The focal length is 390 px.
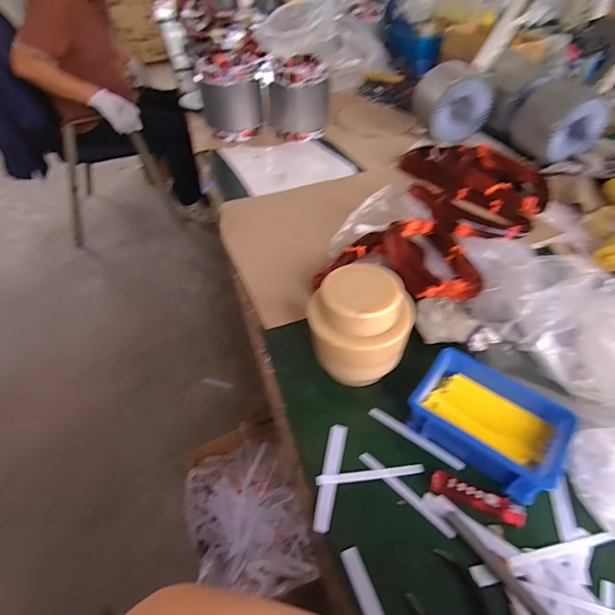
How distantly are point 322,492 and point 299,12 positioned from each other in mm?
1448

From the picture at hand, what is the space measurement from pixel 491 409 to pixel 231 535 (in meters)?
0.714

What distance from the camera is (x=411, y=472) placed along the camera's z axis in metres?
0.401

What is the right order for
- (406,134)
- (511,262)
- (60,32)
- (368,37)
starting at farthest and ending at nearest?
(60,32) → (368,37) → (406,134) → (511,262)

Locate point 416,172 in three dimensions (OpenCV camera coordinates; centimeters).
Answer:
(24.1, -29.7, 85.1)

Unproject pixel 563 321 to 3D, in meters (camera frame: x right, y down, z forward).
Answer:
(0.301, 0.016, 0.455)

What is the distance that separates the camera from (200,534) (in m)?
0.854

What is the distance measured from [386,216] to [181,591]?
1.973ft

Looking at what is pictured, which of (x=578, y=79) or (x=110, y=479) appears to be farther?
(x=110, y=479)

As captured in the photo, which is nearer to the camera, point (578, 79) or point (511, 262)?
point (511, 262)

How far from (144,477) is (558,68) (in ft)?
5.586

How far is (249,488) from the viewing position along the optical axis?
96.0cm

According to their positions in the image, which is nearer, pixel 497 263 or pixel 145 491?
pixel 497 263

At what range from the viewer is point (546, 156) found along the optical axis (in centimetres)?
86.7

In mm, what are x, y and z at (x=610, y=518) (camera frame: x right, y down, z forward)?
(269, 187, 343)

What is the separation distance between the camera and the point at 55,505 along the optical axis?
1174mm

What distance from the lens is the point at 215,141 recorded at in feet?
3.351

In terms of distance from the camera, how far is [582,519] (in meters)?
0.372

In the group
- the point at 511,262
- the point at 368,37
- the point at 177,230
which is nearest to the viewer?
the point at 511,262

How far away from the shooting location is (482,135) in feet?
3.286

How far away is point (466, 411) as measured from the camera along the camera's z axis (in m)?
0.422

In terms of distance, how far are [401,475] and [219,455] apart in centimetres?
70.2

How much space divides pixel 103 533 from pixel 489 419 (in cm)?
119.4
